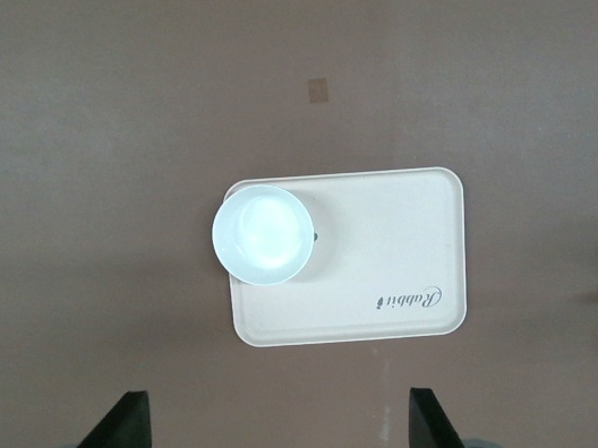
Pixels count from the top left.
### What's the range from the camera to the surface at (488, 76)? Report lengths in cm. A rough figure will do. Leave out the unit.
55

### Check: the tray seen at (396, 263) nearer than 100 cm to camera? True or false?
True.

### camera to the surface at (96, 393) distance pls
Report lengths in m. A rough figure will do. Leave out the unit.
0.59

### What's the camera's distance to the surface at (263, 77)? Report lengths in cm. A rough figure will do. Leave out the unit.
55

